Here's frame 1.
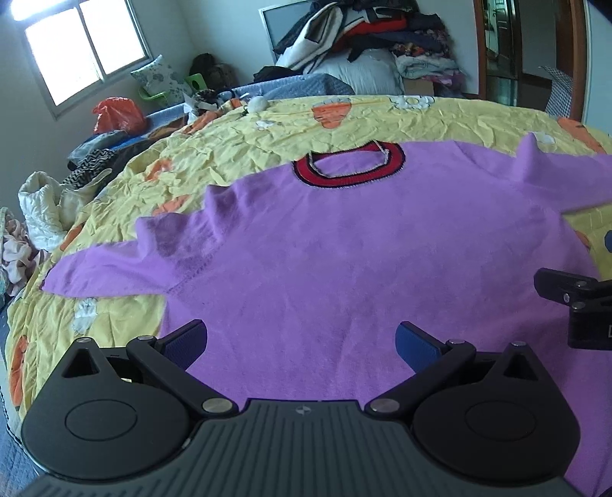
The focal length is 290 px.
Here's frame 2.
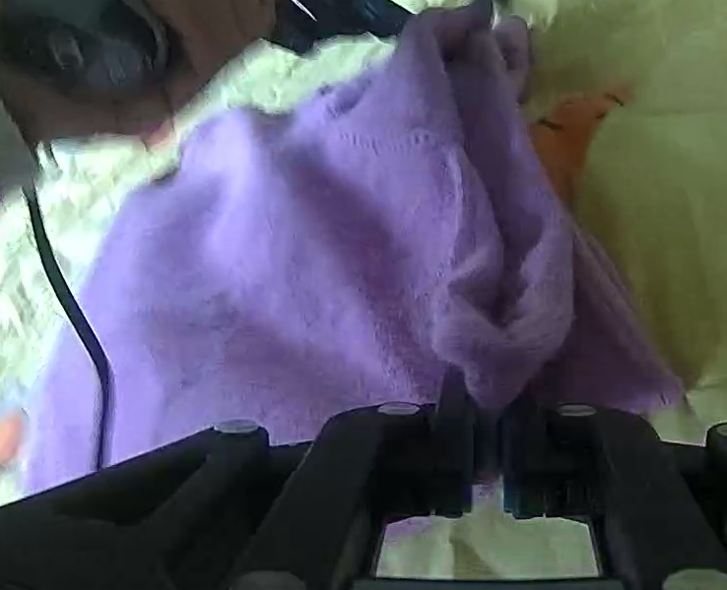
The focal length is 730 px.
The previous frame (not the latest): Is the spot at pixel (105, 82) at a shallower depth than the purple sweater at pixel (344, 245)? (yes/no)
no

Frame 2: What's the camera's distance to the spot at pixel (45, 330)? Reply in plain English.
Along the camera's viewing axis, the spot at pixel (45, 330) is 46.4 centimetres out.

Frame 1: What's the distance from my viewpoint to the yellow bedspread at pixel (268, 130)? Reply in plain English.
From the look of it, the yellow bedspread at pixel (268, 130) is 57.1 centimetres from the camera.

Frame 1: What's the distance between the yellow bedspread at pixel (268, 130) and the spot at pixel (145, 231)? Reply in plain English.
The real-world distance between the yellow bedspread at pixel (268, 130) and the spot at pixel (145, 231) is approximately 35.1 centimetres.

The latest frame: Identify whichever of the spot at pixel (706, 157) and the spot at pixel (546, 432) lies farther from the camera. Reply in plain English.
Looking at the spot at pixel (706, 157) and the spot at pixel (546, 432), the one further back is the spot at pixel (706, 157).

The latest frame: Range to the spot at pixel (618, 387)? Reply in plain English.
The spot at pixel (618, 387) has a depth from the camera of 14.6 centimetres.

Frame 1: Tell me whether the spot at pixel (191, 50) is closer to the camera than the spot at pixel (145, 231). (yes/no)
no

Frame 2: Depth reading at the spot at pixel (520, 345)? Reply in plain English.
The z-distance from the camera to the spot at pixel (520, 345) is 13.9 centimetres.

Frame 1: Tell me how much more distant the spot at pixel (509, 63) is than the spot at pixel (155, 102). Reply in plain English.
The depth of the spot at pixel (509, 63) minus the depth of the spot at pixel (155, 102) comes out to 35.3 centimetres.

